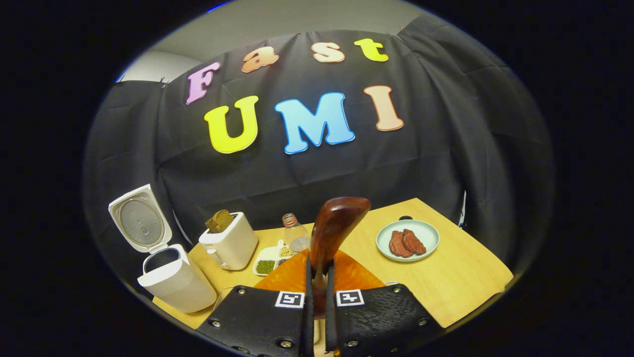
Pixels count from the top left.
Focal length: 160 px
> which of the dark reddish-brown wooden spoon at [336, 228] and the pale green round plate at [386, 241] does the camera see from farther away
the pale green round plate
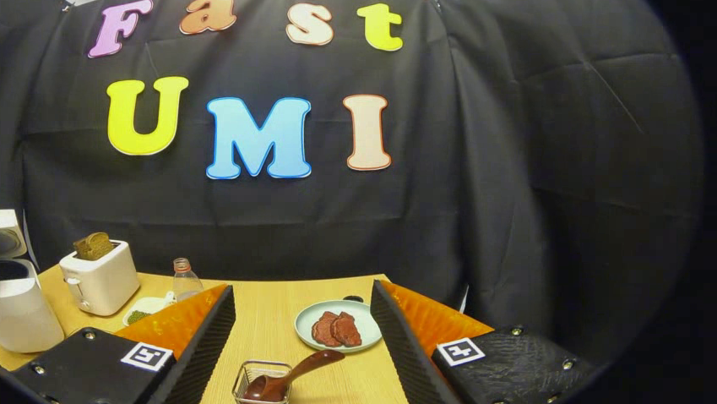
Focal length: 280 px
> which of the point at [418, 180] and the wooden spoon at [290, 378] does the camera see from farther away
the point at [418, 180]
